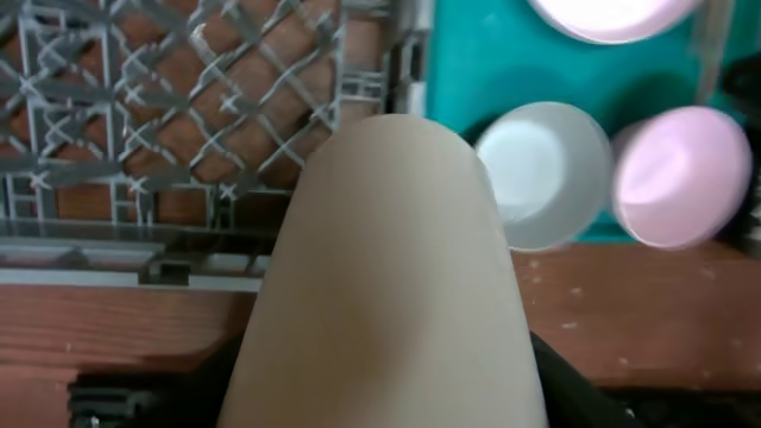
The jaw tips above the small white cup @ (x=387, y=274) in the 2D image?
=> No.
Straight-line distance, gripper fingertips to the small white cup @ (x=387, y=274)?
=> Around 3.1 centimeters.
